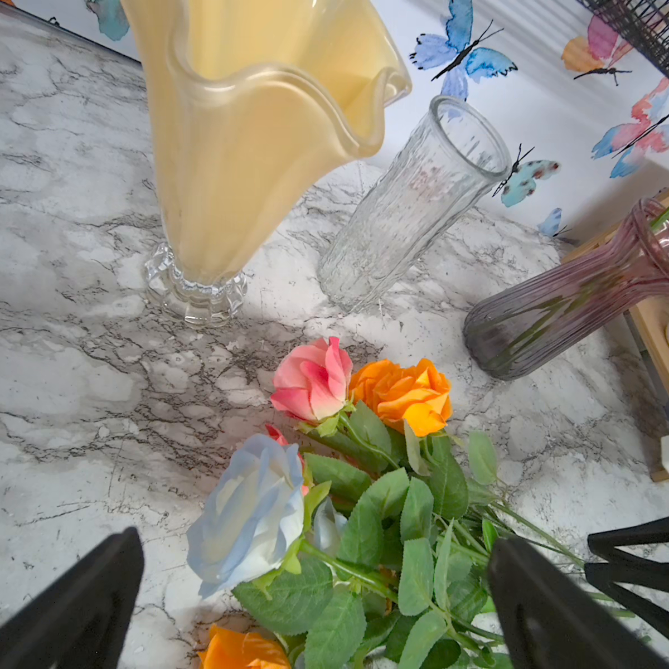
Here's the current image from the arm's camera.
Operator: With equal real widths, which would appear wider in the image: the pale blue-white rose located at (249,509) or the purple vase located at (585,290)?
Robot: The pale blue-white rose
Operator: If the pale blue-white rose located at (249,509) gets picked up only if it is not farther from the camera than the purple vase located at (585,290), does the pale blue-white rose located at (249,509) get picked up?
Robot: Yes
Operator: Sweeping a vertical line from the image's left edge toward its right, would it reach the purple vase located at (585,290) before the pink rose located at (314,379)?
Robot: No
Operator: In pixel coordinates where y counts downward from the top row, which of the pale blue-white rose located at (249,509) or the pink rose located at (314,379) has the smaller y value?
Robot: The pink rose
